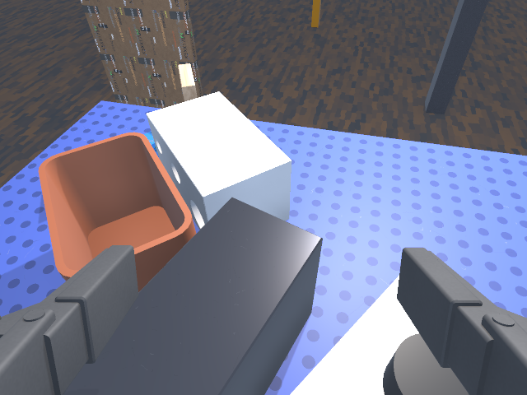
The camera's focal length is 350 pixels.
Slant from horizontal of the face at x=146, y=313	0 deg
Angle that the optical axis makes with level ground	45 deg
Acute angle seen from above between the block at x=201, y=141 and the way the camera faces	30 deg
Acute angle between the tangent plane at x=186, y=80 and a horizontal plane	0 deg
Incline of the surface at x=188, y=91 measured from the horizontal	90 deg
